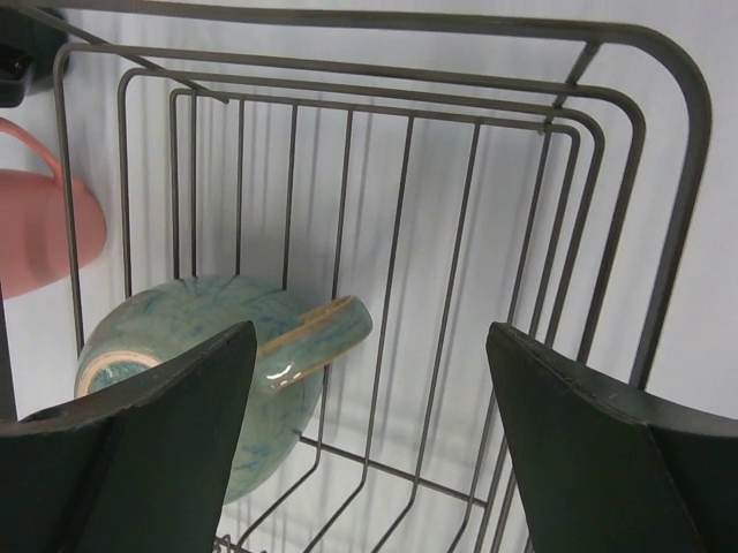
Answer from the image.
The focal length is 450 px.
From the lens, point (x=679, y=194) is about 0.101 m away.
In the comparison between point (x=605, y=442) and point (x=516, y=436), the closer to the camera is point (x=605, y=442).
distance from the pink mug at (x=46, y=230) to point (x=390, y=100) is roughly 0.219 m
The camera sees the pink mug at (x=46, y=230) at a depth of 0.269 m.
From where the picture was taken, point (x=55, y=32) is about 0.269 m away.
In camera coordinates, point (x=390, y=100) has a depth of 0.225 m.
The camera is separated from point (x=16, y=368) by 0.385 m.
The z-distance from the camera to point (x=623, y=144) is 0.195 m.
